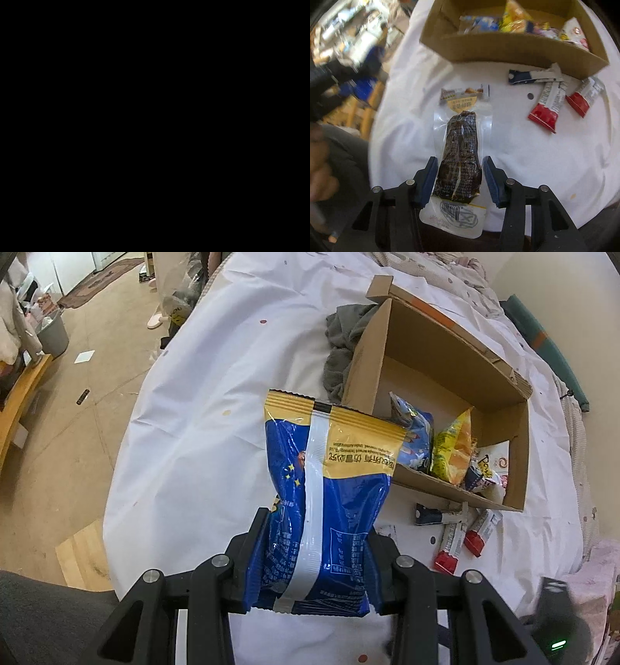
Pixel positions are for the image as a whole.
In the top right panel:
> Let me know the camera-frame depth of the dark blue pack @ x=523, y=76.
Approx. 151mm.
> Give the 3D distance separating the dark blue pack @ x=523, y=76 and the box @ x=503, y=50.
Approx. 51mm.
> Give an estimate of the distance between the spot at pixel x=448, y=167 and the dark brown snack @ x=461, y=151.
Approx. 21mm.
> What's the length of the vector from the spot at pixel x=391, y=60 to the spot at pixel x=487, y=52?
Approx. 2106mm.
